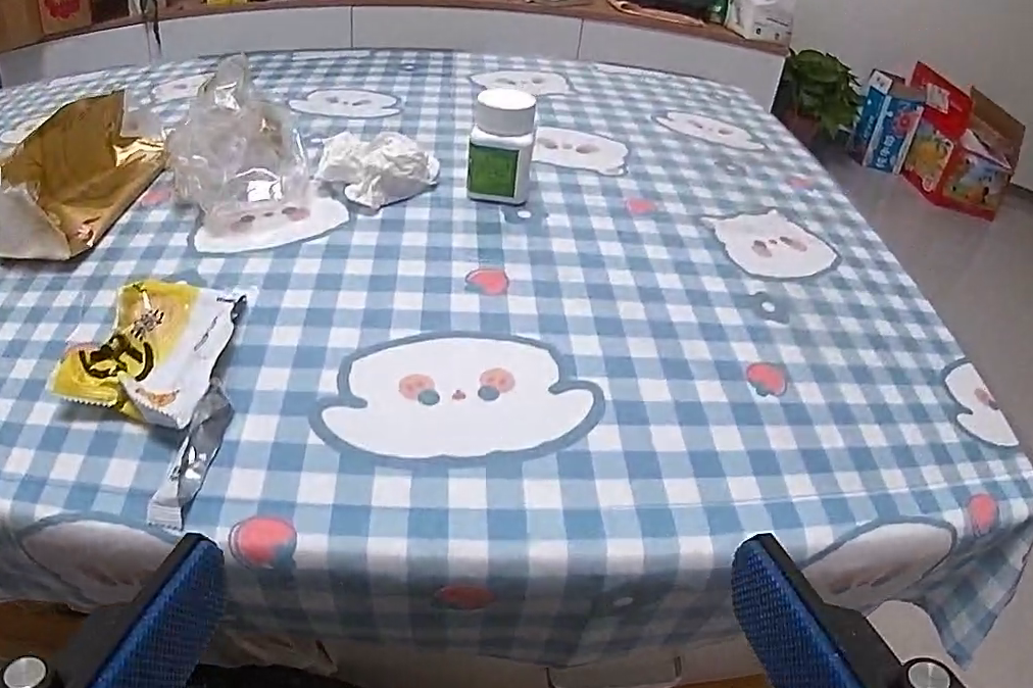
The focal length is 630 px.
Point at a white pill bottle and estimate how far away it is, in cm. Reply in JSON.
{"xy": [506, 115], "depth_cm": 36.4}
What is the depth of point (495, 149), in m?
0.377
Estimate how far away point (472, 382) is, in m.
0.289
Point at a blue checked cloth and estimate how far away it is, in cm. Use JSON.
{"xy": [511, 429], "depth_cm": 27.1}
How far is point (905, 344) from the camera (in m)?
0.339
